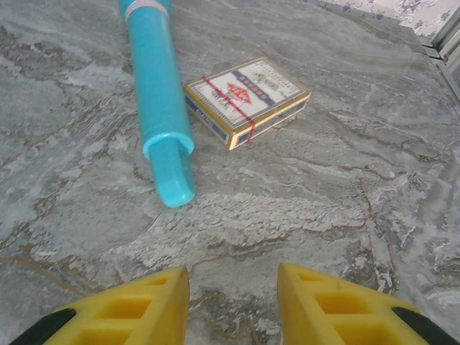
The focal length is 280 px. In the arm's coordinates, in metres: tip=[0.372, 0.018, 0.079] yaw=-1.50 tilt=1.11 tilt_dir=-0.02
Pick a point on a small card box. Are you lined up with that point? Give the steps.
Small card box: pixel (246, 99)
Going straight down, the gripper lands at: (212, 316)
Offset right in the picture ≈ 0.018 m
Offset up in the picture ≈ 0.144 m
Picture right, in the arm's axes = (cos(yaw), sin(yaw)) = (cos(-1.50), sin(-1.50)) = (0.071, -0.997)
Picture up, in the arm's axes = (-sin(yaw), cos(yaw)) = (0.997, 0.071)
Move = offset right · picture right + offset up · picture up = 0.018 · (0.071, -0.997) + 0.144 · (0.997, 0.071) = (0.145, -0.008) m
New position = tip + move = (0.372, 0.018) + (0.145, -0.008) = (0.517, 0.010) m
Distance to move = √(0.145² + (-0.008)²) = 0.145 m
Lined up (within 0.02 m)? 0.145 ≥ 0.02, so no
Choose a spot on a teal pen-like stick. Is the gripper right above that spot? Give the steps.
Teal pen-like stick: pixel (159, 100)
Going straight down, the gripper lands at: (212, 316)
Offset right in the picture ≈ -0.041 m
Offset up in the picture ≈ 0.116 m
Picture right, in the arm's axes = (cos(yaw), sin(yaw)) = (cos(-1.50), sin(-1.50)) = (0.071, -0.997)
Picture up, in the arm's axes = (-sin(yaw), cos(yaw)) = (0.997, 0.071)
Move = offset right · picture right + offset up · picture up = -0.041 · (0.071, -0.997) + 0.116 · (0.997, 0.071) = (0.113, 0.049) m
New position = tip + move = (0.372, 0.018) + (0.113, 0.049) = (0.485, 0.067) m
Distance to move = √(0.113² + 0.049²) = 0.123 m
Lined up (within 0.02 m)? 0.123 ≥ 0.02, so no
